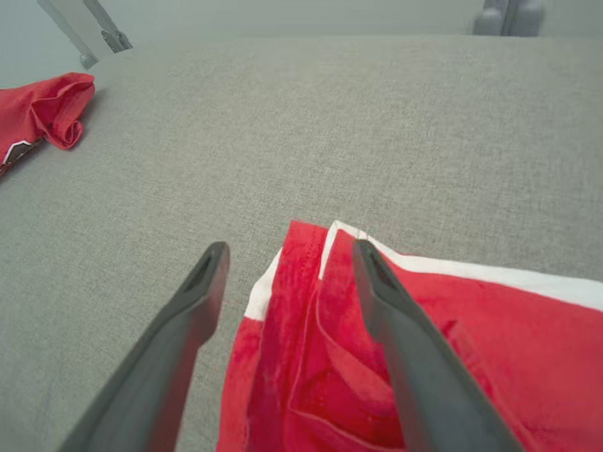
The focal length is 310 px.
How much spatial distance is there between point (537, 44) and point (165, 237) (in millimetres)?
335

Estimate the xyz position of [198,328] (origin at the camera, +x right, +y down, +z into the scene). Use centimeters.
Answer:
(-2.5, 2.5, 7.5)

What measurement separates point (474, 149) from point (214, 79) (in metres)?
0.265

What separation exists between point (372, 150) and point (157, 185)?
0.598 ft

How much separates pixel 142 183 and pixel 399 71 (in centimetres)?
24.6

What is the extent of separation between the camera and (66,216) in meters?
0.281

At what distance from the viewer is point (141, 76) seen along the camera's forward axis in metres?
0.382

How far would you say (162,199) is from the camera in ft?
0.833

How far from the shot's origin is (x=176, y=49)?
15.94 inches

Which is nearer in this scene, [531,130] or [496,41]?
[531,130]

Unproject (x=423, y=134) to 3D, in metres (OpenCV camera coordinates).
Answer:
(0.085, -0.064, 0.222)

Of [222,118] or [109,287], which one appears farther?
[222,118]

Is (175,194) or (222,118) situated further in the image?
(222,118)

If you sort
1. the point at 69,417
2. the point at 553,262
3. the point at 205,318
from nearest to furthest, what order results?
the point at 205,318 < the point at 553,262 < the point at 69,417

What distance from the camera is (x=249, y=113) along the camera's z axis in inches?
11.04

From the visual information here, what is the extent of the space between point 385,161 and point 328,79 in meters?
0.115

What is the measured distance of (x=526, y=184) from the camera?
0.186 m

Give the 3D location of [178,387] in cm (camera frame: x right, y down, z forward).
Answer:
(-2.6, 3.4, 6.4)

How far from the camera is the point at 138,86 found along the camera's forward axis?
1.204 feet

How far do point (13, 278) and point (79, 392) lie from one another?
152 mm

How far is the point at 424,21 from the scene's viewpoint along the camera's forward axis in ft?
1.732

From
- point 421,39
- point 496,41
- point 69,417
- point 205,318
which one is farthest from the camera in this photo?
point 421,39

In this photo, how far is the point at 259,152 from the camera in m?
0.251
